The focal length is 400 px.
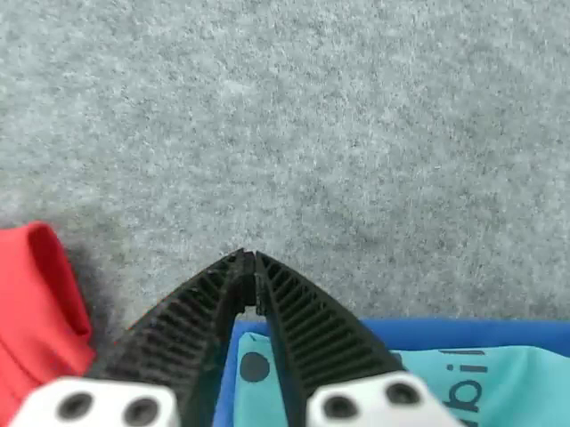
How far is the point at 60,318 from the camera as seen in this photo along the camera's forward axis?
13.4 cm

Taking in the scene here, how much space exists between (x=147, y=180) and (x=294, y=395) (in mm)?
111

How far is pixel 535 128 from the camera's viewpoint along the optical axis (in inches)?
7.48

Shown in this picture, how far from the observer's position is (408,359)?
0.468 ft

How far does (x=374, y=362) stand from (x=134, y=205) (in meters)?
0.115

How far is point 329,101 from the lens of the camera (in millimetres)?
179

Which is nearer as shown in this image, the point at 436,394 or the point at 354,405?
the point at 354,405

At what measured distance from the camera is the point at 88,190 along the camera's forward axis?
16.2cm

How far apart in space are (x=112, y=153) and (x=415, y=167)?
12.9 centimetres

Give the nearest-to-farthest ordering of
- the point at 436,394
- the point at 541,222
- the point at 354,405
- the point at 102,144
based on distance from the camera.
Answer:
the point at 354,405, the point at 436,394, the point at 102,144, the point at 541,222

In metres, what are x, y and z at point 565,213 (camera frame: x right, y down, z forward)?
(0.132, 0.002, 0.187)

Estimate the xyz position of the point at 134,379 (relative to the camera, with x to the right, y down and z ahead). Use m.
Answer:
(-0.029, 0.034, 0.081)

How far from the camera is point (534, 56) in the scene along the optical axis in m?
0.194

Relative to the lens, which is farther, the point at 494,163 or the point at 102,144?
the point at 494,163

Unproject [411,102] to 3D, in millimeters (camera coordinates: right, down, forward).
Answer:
(60, -48, 183)

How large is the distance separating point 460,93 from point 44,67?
181mm

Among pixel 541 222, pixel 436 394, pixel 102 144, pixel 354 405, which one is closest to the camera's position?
pixel 354 405

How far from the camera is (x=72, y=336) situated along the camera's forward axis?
13.5 centimetres

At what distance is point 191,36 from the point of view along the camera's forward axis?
175 mm

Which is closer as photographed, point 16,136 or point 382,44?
point 16,136

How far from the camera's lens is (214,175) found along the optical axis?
0.553 feet

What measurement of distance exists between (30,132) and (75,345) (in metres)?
0.086

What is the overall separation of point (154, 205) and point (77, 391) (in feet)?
0.319
